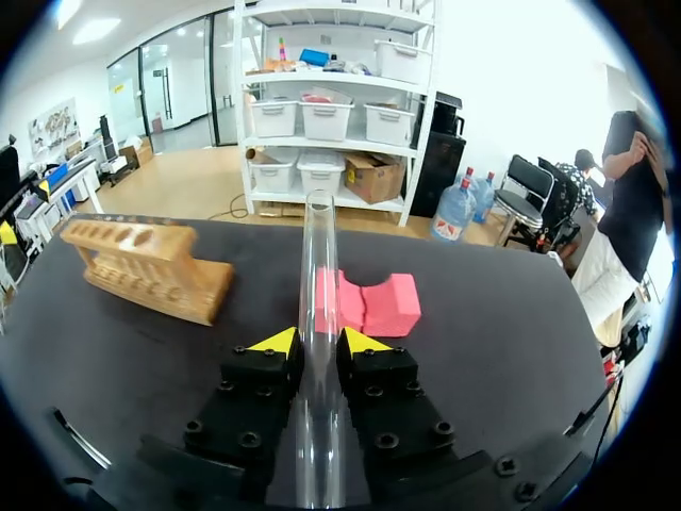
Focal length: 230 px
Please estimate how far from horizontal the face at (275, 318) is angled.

0 degrees.

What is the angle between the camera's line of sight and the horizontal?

44 degrees.

